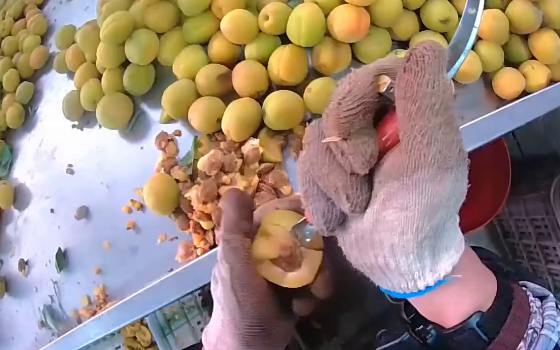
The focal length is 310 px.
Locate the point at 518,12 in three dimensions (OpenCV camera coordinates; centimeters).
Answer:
(24.7, -19.8, 23.9)

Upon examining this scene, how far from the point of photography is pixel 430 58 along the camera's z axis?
0.363 feet

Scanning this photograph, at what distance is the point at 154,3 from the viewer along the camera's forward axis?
327 millimetres

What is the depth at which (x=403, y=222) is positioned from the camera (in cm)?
13.4

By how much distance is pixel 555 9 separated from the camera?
0.216 metres

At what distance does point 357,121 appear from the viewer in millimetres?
140

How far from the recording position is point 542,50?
0.251 m

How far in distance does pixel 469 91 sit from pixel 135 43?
0.414 m

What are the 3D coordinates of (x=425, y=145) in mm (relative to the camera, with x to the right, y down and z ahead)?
(60, -14, 120)

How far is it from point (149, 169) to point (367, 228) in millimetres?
307

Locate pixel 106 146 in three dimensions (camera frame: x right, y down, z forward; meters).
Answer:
(-0.249, -0.046, 0.390)

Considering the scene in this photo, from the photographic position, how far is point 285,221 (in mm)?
216

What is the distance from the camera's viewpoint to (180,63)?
345 millimetres

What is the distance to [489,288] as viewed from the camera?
0.146m
